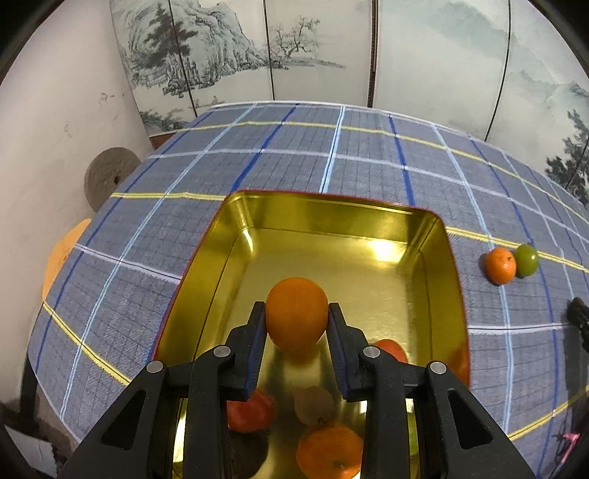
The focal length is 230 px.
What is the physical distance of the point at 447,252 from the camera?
0.137 meters

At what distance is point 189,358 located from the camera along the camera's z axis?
0.138 m

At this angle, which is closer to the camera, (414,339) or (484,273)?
(414,339)

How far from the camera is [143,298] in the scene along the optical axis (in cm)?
17.6

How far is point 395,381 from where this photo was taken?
58 mm

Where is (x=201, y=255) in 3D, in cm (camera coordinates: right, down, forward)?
(-6.5, 0.4, 14.8)

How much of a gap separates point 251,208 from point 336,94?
2.637 ft

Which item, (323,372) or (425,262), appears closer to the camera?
(323,372)

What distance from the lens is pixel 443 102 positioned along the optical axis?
1.811 feet

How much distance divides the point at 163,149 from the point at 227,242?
33.0 cm

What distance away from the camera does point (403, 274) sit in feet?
0.584

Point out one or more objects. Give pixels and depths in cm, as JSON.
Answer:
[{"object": "red tomato", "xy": [250, 411], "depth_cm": 10.2}, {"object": "brownish fruit", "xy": [315, 404], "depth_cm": 10.8}, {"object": "red-walled rectangular toffee tin", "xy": [331, 201], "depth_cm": 17.1}, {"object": "round bright orange", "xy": [296, 319], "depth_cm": 9.9}]

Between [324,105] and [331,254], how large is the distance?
39.9cm

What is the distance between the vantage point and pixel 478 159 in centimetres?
30.4

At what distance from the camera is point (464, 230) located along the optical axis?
203 mm

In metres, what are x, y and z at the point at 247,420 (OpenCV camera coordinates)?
(-0.027, 0.097, 0.099)

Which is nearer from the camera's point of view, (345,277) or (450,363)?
(450,363)

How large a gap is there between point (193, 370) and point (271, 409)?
75mm
